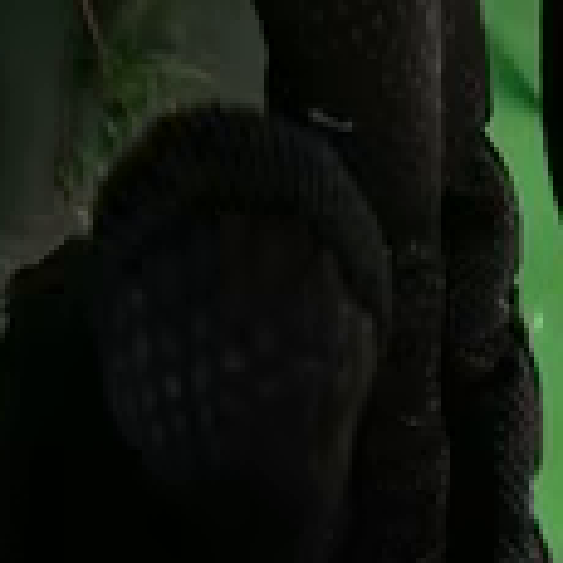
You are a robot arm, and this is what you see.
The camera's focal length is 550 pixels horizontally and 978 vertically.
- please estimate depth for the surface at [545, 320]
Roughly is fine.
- 1.3 m
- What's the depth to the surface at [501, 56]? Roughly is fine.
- 1.2 m
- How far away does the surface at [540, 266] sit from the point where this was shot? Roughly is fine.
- 1.3 m
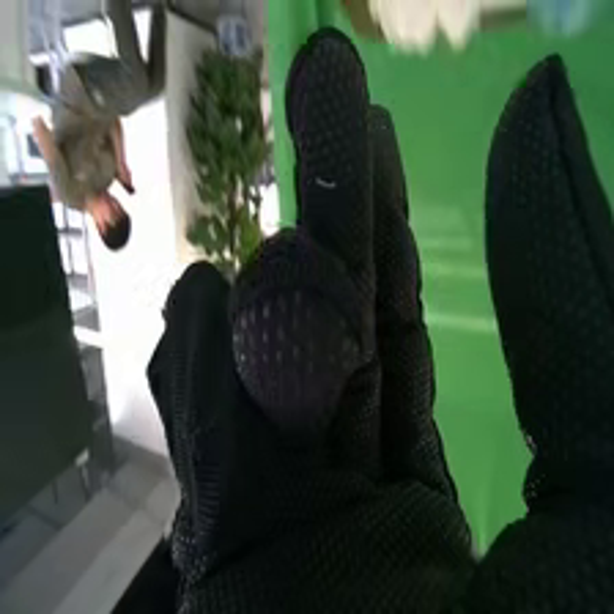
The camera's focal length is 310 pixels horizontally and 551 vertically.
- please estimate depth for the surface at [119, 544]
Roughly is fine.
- 2.5 m
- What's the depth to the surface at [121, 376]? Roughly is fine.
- 3.1 m
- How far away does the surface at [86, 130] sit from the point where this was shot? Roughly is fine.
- 2.1 m
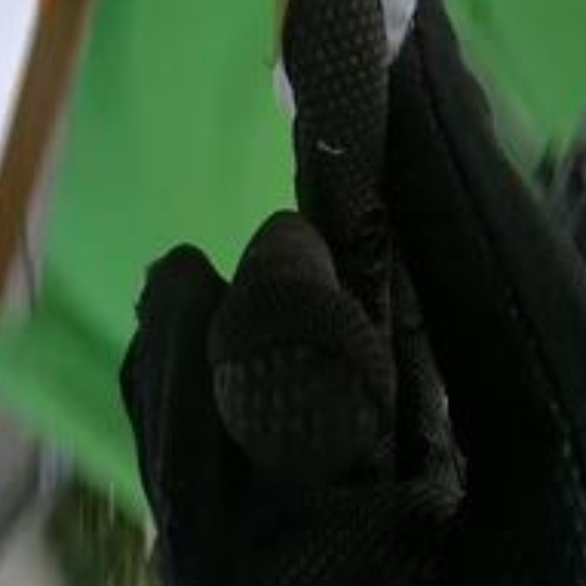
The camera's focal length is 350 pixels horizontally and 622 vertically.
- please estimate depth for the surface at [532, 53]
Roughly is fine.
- 1.2 m
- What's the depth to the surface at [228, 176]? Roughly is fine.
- 1.2 m
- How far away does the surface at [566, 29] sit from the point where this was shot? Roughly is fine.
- 1.1 m
